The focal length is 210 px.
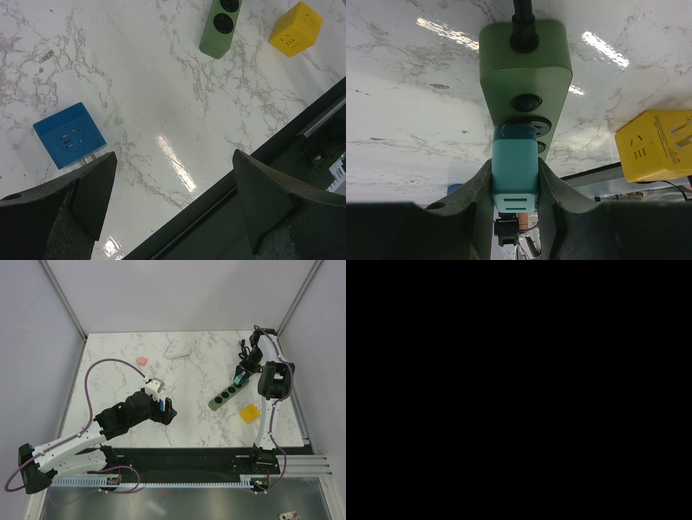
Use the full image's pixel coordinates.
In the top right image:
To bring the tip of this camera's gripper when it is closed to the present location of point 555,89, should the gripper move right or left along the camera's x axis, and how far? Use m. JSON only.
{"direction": "right", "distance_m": 0.022}

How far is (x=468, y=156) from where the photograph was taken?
30.0 cm

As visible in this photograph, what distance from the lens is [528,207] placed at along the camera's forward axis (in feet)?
0.421

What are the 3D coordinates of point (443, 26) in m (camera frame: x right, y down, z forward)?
(-0.037, -0.051, 0.103)

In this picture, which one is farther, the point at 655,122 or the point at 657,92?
the point at 655,122

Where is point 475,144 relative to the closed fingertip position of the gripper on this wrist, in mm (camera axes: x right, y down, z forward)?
(-50, -4, 111)

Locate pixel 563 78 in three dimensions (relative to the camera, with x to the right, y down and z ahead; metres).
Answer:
(0.022, -0.025, 0.101)

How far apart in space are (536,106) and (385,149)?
220 mm

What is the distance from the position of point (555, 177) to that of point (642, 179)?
15.9cm

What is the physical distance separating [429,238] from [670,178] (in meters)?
0.256

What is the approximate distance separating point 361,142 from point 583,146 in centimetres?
27.4

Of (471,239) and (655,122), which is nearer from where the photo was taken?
(471,239)

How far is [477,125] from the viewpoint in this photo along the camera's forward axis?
0.211 metres

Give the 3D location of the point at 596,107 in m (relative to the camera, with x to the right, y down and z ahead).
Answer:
(0.071, -0.021, 0.193)

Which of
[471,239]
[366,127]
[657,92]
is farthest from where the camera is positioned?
[366,127]

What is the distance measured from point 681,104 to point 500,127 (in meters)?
0.180

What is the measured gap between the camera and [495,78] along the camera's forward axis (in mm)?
98

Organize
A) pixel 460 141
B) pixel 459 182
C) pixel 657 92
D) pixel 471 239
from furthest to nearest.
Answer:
pixel 459 182, pixel 460 141, pixel 657 92, pixel 471 239

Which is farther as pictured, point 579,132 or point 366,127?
point 579,132

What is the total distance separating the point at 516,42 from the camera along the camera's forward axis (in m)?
0.093

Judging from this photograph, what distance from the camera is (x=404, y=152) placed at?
0.881ft

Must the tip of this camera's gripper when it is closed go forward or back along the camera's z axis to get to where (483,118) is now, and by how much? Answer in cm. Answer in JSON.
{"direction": "forward", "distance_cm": 4.9}

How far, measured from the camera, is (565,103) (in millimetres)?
182

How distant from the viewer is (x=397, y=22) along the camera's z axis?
10.0 centimetres

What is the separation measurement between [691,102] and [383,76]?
0.257 m

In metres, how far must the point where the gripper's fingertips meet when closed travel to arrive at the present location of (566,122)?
0.091

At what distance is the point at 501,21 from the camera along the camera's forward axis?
10.4cm
